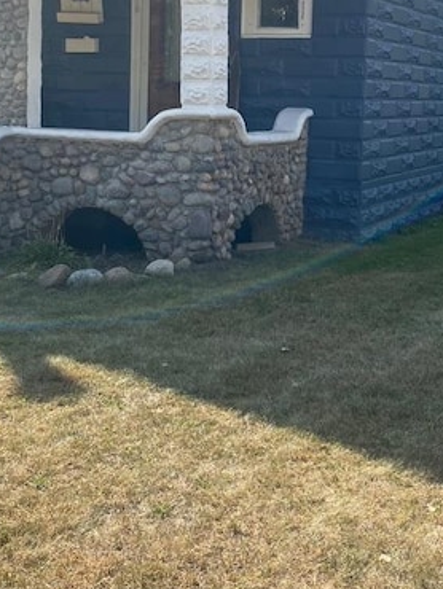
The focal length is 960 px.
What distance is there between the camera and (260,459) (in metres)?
4.20

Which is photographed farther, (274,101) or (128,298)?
(274,101)

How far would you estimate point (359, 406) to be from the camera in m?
4.88

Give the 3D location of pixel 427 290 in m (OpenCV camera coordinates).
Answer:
(1.63, -0.04, 7.58)

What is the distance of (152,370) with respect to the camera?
538 centimetres

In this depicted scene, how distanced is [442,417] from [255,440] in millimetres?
967

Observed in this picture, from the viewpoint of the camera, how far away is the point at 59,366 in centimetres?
543

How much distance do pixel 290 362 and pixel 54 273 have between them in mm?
2609

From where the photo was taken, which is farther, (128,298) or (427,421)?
(128,298)

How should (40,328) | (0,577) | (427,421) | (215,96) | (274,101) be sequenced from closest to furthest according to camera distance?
(0,577) < (427,421) < (40,328) < (215,96) < (274,101)

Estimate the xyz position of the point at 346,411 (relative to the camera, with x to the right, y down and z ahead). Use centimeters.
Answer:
(61, 56, 480)

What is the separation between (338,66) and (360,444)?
18.7ft

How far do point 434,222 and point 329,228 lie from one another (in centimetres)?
247

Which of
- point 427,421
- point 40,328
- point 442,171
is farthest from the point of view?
point 442,171

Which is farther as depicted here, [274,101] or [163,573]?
[274,101]

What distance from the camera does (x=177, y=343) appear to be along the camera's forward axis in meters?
5.91

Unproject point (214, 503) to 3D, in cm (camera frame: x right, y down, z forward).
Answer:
(-2, 77, 378)

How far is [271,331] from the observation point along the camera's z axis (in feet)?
20.4

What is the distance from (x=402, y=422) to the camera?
4.66 m

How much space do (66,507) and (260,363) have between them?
2010 millimetres

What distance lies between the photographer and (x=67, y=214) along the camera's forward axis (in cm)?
857

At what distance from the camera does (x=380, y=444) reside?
14.4 feet

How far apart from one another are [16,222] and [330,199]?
310 cm
